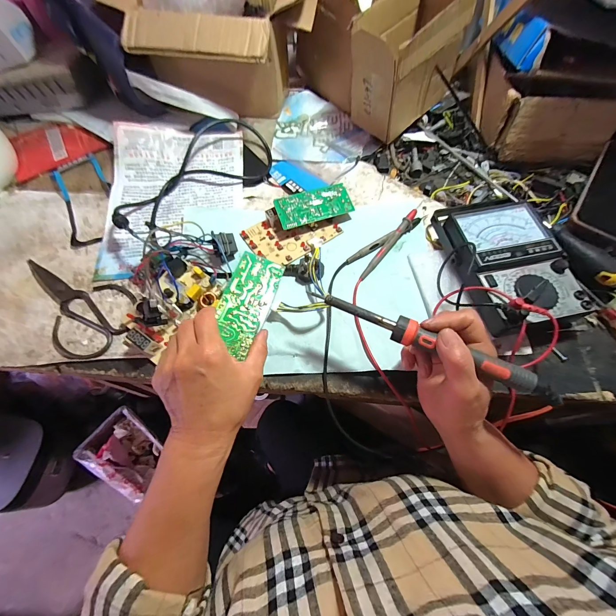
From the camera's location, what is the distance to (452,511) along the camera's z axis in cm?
26.3

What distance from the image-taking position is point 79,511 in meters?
1.00

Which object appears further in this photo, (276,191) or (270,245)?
(276,191)

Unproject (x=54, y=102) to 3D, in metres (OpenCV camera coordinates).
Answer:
(-0.472, -0.383, 0.550)

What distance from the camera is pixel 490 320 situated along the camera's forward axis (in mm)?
347

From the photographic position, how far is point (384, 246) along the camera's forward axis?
40.7cm

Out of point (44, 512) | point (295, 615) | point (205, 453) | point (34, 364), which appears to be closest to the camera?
point (295, 615)

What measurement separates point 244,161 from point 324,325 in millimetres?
323

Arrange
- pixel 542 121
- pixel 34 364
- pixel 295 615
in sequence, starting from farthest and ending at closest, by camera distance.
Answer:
pixel 542 121 → pixel 34 364 → pixel 295 615

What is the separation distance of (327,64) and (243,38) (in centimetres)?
15.9

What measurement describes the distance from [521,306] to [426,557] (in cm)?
25.0

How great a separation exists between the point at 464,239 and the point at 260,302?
26.2 cm

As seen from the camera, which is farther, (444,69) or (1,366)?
(444,69)

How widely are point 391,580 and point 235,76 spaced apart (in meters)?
0.66

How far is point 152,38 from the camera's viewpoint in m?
0.41

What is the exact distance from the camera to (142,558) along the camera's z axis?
239 mm

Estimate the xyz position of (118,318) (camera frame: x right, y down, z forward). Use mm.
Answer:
(-246, 14, 384)

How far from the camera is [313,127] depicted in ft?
1.71

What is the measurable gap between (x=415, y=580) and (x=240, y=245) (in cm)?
39.7

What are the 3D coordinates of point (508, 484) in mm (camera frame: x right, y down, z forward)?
(197, 173, 290)

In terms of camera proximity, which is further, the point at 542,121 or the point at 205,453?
the point at 542,121

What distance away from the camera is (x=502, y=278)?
0.35 metres

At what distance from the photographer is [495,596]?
0.18m
